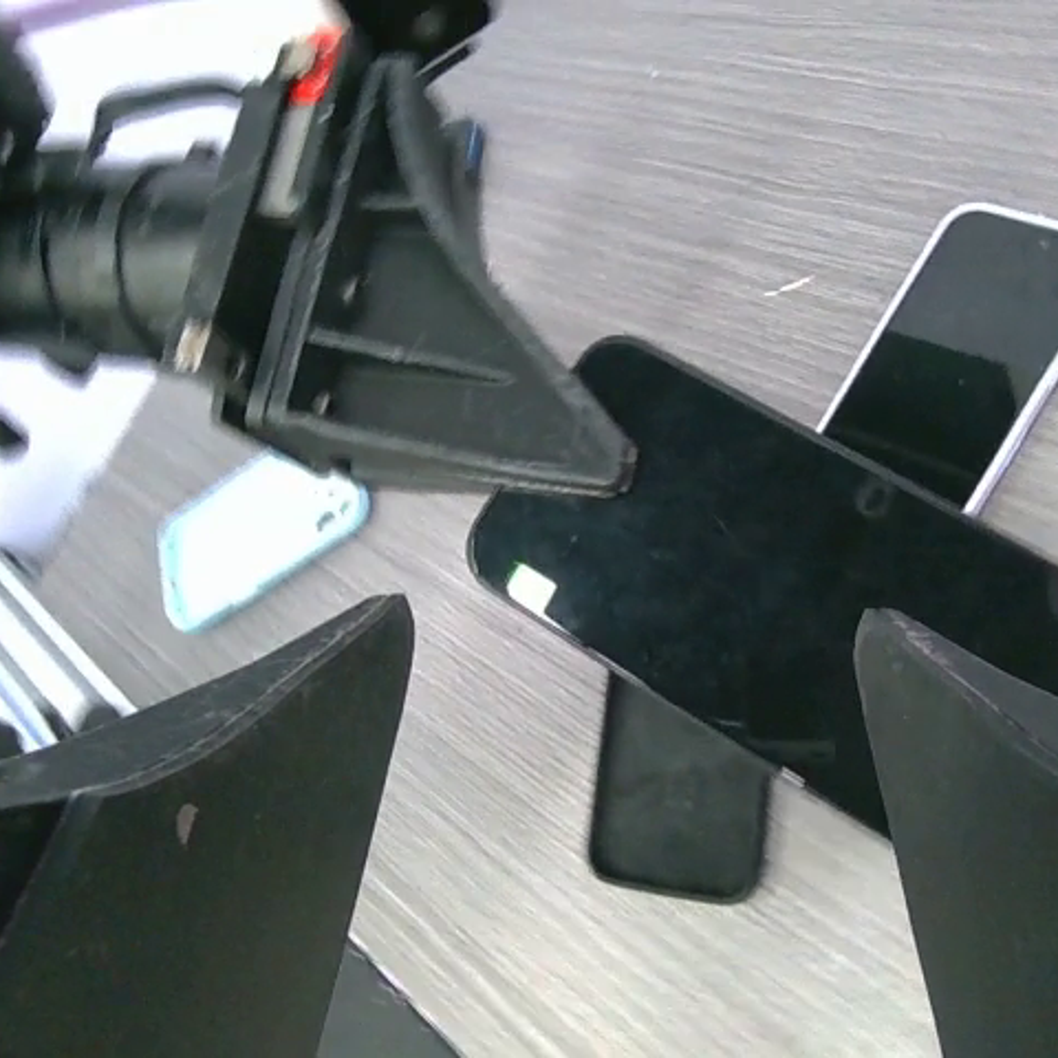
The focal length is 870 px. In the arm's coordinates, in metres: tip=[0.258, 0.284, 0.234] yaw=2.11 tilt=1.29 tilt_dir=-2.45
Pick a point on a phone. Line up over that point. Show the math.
Phone: pixel (818, 585)
Where the gripper would land: (721, 677)
Gap right in the picture ≈ 0.021 m
Gap up in the picture ≈ 0.020 m
Picture right, in the arm's axes = (cos(yaw), sin(yaw)) = (cos(2.11), sin(2.11)) = (-0.513, 0.858)
Picture up, in the arm's axes = (-sin(yaw), cos(yaw)) = (-0.858, -0.513)
Move = gap right × picture right + gap up × picture up = 0.021 × (-0.513, 0.858) + 0.020 × (-0.858, -0.513) = (-0.028, 0.008) m
Goal = tip + move = (0.258, 0.284) + (-0.028, 0.008) = (0.230, 0.292) m
Distance to move = √((-0.028)² + 0.008²) = 0.029 m
Already lined up (within 0.02 m)? 0.029 ≥ 0.02, so no
